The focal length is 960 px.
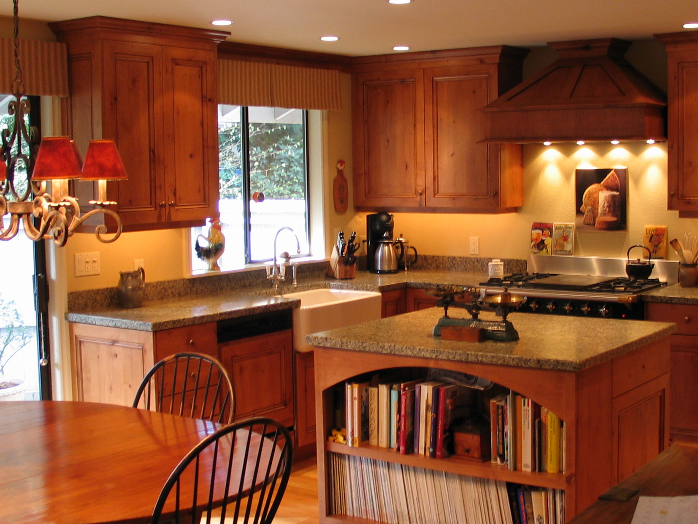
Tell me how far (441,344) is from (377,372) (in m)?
0.38

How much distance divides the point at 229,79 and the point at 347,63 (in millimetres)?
1092

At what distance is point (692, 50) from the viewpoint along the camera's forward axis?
5.33m

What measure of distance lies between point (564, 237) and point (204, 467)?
3.89 m

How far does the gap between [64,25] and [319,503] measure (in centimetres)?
259

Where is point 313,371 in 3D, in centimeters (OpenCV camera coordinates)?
(-19, 60, 526)

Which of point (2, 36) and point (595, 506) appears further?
point (2, 36)

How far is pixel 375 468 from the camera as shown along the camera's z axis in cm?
389

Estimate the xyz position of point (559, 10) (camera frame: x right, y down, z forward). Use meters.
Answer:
(1.00, -1.19, 4.55)

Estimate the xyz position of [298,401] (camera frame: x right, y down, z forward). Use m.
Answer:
(-0.28, 0.78, 5.38)

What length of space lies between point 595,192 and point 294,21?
7.52 ft

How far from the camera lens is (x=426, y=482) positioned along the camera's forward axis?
3762mm

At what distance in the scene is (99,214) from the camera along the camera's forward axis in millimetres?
4715

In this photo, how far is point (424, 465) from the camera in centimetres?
370

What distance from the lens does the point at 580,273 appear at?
20.1 feet

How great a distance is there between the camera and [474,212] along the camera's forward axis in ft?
20.3

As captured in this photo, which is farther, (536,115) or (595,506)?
(536,115)

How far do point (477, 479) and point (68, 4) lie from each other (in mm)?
2656

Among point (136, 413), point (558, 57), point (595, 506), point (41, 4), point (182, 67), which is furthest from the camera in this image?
point (558, 57)

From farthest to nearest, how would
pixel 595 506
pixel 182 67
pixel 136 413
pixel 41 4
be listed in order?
pixel 182 67, pixel 41 4, pixel 136 413, pixel 595 506

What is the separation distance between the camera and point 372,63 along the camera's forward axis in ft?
21.0

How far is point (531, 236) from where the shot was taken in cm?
631
